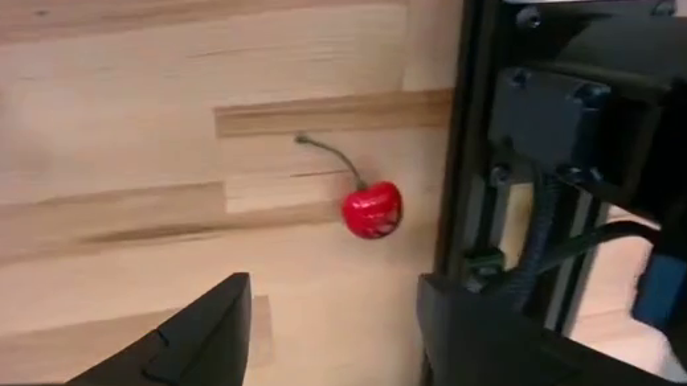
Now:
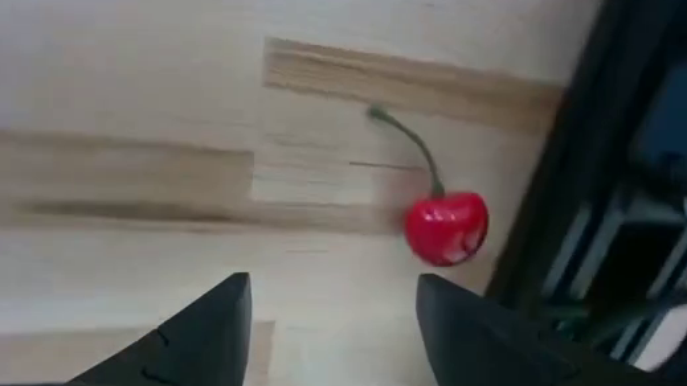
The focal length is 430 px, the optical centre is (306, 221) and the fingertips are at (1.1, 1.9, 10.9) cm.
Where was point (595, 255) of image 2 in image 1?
[499, 213]
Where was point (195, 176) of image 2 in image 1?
[187, 204]
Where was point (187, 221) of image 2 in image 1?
[188, 234]
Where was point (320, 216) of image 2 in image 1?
[280, 215]
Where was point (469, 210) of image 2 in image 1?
[385, 195]
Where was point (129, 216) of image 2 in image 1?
[148, 236]
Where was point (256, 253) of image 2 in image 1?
[241, 248]
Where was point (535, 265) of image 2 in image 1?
[457, 228]
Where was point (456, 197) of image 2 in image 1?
[375, 187]
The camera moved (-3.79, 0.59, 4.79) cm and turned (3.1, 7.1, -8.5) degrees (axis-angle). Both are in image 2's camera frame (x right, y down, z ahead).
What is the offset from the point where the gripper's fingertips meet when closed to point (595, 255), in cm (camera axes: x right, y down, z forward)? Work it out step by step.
Same point in image 1: (499, 213)
Lens distortion: small
Without the rotation = (499, 213) rotated by (-3.1, -7.1, 8.5) degrees = (436, 260)
Shift in x = 436 - 595 = -159 px
Pixels from centre = 436 - 306 = 130 px
Depth = (focal length · move right - pixels from centre · move ahead) / shift = (430 · (-3.79) - 130 · 4.79) / (-159) = (-1629.7 - 622.7) / (-159) = -2252.4 / (-159) = 14.2 cm
Right of the camera = (x - centre x) · depth / focal length = (595 - 306) · 14.2 / 430 = 9.5 cm
Down from the camera = (y - centre y) · depth / focal length = (255 - 221) · 14.2 / 430 = 1.1 cm
From the fingertips = (right, down, depth) - fingertips = (9.5, 1.1, 14.2) - (1.1, 1.9, 10.9) = (8.4, -0.8, 3.3) cm
Between the fingers? no
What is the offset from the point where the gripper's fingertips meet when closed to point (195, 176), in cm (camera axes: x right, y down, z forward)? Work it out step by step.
Same point in image 1: (187, 204)
Lens distortion: small
Without the rotation = (187, 204) rotated by (-3.1, -7.1, 8.5) degrees = (130, 205)
Shift in x = 130 - 195 = -65 px
Pixels from centre = 130 - 306 = -176 px
Depth = (focal length · move right - pixels from centre · move ahead) / shift = (430 · (-3.79) - (-176) · 4.79) / (-65) = (-1629.7 - (-843.04)) / (-65) = -786.66 / (-65) = 12.1 cm
Right of the camera = (x - centre x) · depth / focal length = (195 - 306) · 12.1 / 430 = -3.1 cm
Down from the camera = (y - centre y) · depth / focal length = (176 - 221) · 12.1 / 430 = -1.3 cm
From the fingertips = (right, down, depth) - fingertips = (-3.1, -1.3, 12.1) - (1.1, 1.9, 10.9) = (-4.2, -3.2, 1.2) cm
Between the fingers? no
